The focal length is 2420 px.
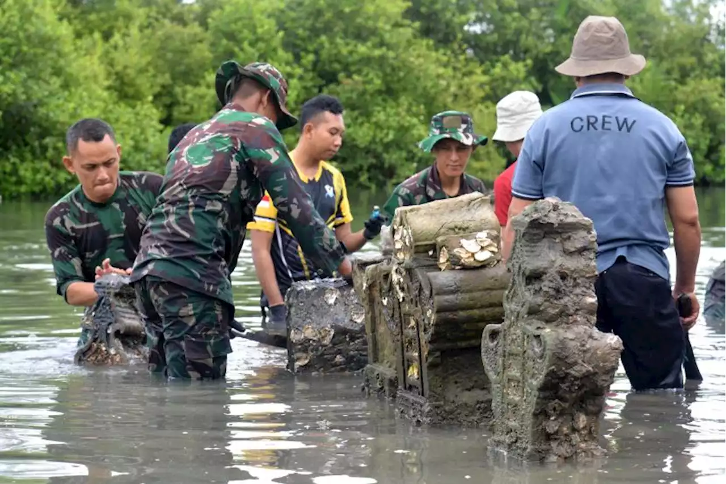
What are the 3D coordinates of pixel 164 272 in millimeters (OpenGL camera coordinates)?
(-1071, -167, -13091)

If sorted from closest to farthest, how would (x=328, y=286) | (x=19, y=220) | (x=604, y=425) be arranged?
(x=604, y=425), (x=328, y=286), (x=19, y=220)

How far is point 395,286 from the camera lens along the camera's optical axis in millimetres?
11845

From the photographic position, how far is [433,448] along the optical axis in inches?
414

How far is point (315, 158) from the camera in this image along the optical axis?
16.9m

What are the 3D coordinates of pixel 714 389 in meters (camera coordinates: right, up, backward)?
(1.95, -0.81, -13.40)

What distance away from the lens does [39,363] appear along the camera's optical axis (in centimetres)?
1601

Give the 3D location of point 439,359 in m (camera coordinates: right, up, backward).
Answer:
(0.35, -0.54, -11.22)

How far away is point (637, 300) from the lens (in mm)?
11086

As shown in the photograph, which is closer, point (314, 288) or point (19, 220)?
point (314, 288)

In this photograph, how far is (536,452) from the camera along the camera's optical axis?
972cm

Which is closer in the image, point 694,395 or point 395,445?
point 395,445

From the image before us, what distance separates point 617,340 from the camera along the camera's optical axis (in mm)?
9523

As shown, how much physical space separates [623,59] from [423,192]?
5.33 metres

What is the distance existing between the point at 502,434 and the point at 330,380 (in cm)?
446

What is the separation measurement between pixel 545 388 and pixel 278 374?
5.78 meters

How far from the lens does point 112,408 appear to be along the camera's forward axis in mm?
12559

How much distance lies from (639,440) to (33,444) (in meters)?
2.71

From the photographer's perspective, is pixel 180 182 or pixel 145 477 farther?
pixel 180 182

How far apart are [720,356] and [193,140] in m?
4.65

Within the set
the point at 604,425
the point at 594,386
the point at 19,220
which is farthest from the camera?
the point at 19,220

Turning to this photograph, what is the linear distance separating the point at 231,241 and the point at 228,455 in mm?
3175

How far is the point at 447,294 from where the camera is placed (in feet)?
35.6
